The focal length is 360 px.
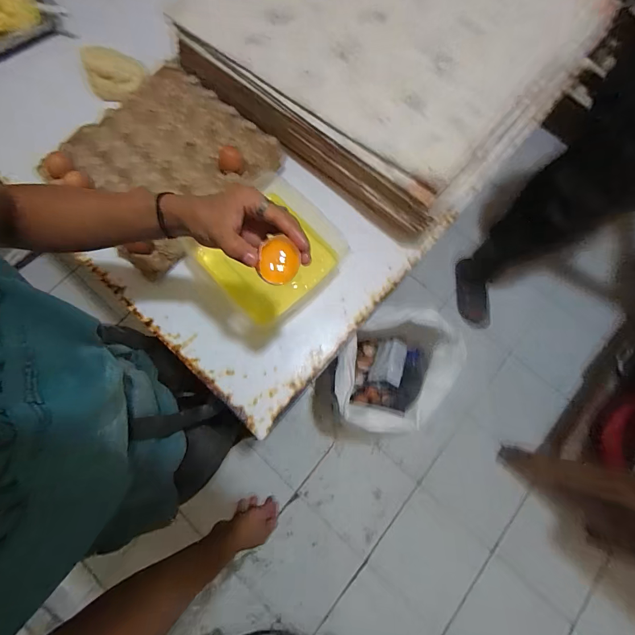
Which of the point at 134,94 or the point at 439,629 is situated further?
the point at 439,629

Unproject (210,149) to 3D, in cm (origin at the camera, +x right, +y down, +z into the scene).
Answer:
(-18.9, -29.8, 59.7)

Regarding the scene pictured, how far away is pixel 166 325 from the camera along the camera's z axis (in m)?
0.56

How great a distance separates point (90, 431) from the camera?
31.7 cm

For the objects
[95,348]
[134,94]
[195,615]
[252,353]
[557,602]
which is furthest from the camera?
[557,602]

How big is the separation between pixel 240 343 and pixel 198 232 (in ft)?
0.86

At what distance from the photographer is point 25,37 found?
0.64 meters

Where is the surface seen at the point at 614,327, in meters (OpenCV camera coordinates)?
(1.089, 0.028, 1.381)

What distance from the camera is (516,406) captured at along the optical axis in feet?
4.45

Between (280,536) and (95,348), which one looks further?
(280,536)

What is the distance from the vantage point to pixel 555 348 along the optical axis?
1.37 m

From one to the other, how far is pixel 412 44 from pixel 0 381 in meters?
0.71

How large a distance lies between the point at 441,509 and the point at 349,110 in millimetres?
1262

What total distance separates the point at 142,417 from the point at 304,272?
1.039ft

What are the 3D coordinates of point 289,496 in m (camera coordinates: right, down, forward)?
(-0.097, 0.589, 1.229)

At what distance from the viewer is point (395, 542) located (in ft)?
4.01

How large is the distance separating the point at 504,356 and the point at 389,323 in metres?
0.73

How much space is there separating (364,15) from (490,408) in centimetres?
128.9

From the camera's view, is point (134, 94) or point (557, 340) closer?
point (134, 94)

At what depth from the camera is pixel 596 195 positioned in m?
1.15

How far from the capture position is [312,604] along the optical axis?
1158 mm

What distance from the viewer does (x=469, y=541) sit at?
1.20 metres

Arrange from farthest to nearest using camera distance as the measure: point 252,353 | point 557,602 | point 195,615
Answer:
point 557,602, point 195,615, point 252,353
